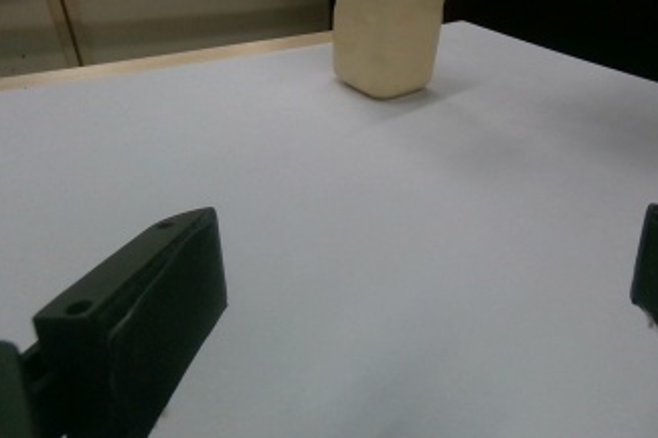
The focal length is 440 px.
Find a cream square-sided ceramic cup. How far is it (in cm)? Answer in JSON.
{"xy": [389, 7], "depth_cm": 36.6}
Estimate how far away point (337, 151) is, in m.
0.332
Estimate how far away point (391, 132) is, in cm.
36.8
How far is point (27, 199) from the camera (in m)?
0.248
